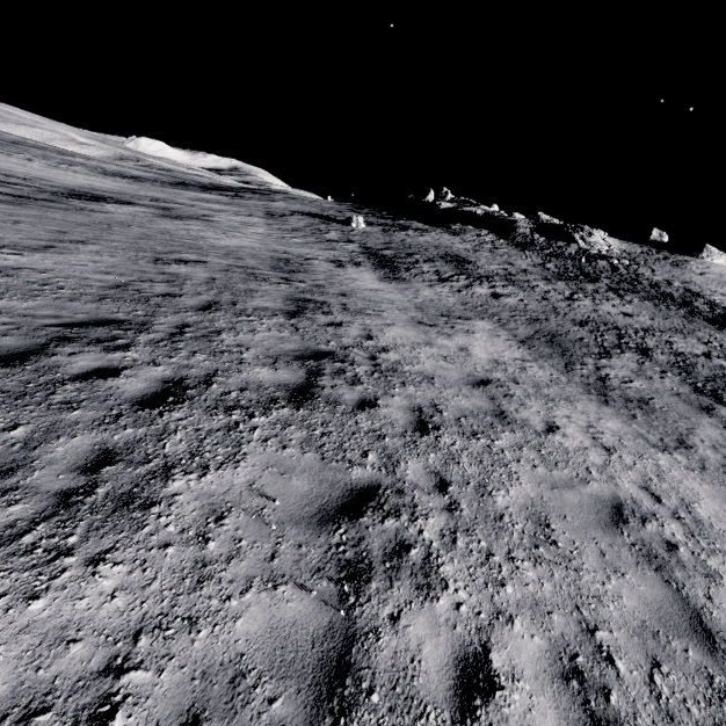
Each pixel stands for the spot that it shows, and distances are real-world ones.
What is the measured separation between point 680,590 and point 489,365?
6.79 metres

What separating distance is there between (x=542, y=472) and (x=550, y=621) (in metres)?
2.72

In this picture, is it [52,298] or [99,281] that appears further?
[99,281]

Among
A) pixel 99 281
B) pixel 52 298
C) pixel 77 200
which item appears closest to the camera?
pixel 52 298

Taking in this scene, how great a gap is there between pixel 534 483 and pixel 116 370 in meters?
6.59

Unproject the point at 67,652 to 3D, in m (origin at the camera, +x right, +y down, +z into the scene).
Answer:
(-1.99, 1.95, 2.49)

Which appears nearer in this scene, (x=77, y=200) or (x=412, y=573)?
(x=412, y=573)

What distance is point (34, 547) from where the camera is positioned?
2.99m

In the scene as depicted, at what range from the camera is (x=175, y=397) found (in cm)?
532

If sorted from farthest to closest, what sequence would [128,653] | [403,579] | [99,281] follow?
[99,281]
[403,579]
[128,653]

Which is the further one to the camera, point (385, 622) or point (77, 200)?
point (77, 200)

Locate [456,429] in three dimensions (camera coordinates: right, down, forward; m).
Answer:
(1.65, 1.18, 6.59)

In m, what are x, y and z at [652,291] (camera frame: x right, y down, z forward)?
(23.03, -5.68, 29.75)

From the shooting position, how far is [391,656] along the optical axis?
3.02 metres

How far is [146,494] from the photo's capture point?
3732 millimetres

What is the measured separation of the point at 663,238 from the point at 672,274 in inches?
913

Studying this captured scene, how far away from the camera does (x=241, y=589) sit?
318cm

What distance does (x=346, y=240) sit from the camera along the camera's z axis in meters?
27.1

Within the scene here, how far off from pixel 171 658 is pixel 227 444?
2.37 m

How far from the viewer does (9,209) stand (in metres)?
12.4

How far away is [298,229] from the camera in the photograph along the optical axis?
91.2 feet

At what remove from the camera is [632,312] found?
22.0m

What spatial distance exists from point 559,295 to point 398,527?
22.8 m
